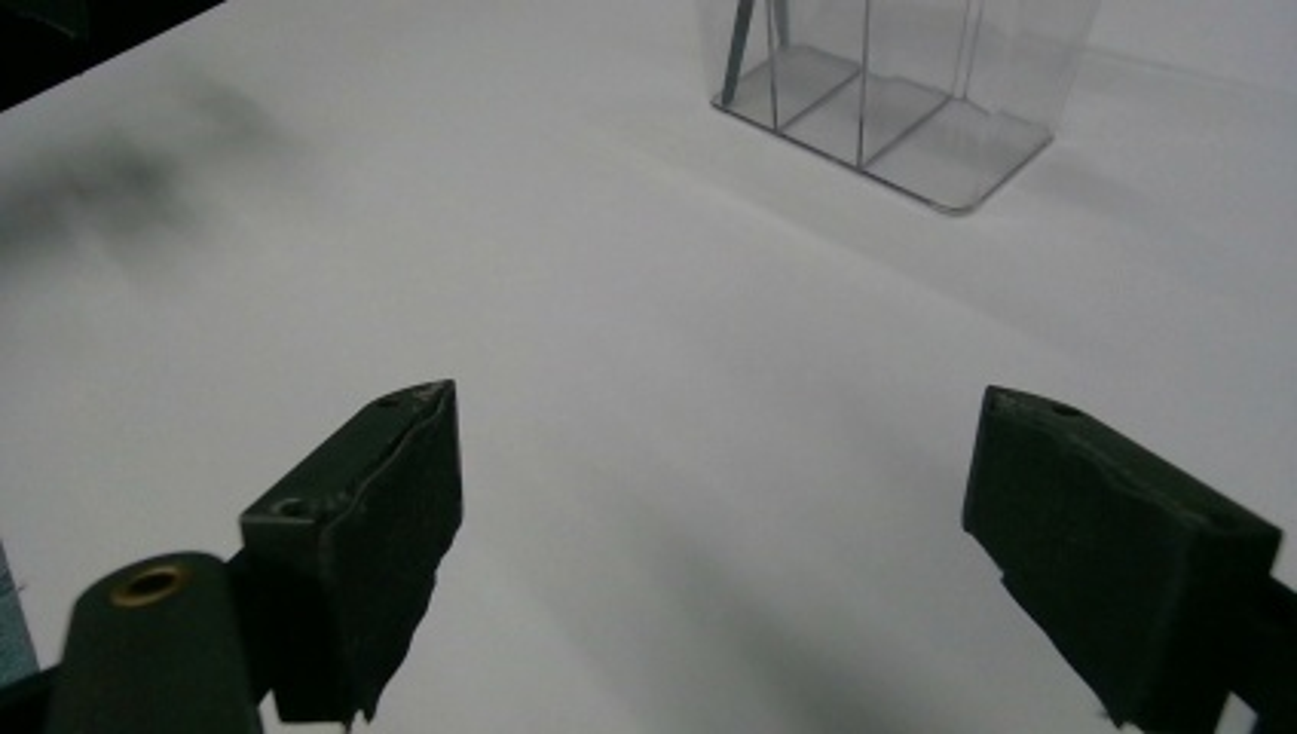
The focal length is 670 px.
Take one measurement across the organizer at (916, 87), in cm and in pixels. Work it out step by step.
Physical span ≈ 12.7 cm
Edge pixels: (717, 107), (1062, 107)
Span in pixels = 1062 − 717 = 345 px
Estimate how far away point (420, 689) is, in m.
0.167
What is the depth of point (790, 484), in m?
0.177
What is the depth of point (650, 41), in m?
0.331
